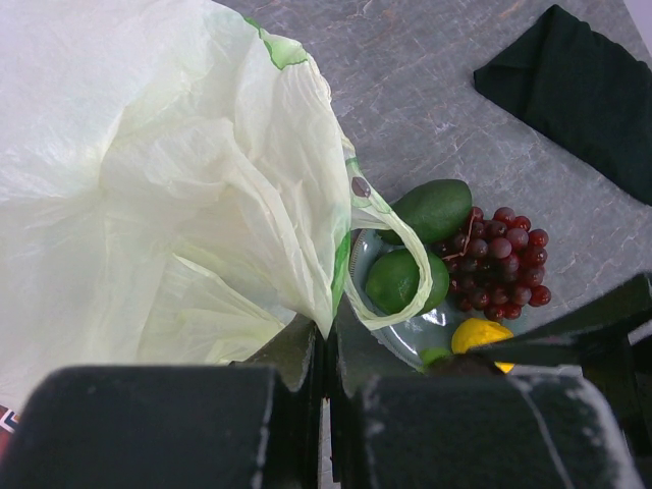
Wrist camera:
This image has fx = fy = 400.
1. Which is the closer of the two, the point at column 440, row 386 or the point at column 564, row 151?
point at column 440, row 386
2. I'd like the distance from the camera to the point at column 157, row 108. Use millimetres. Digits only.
143
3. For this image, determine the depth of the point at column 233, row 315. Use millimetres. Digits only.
170
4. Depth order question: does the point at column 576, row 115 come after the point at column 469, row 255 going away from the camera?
Yes
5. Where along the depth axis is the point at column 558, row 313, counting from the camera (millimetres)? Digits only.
493
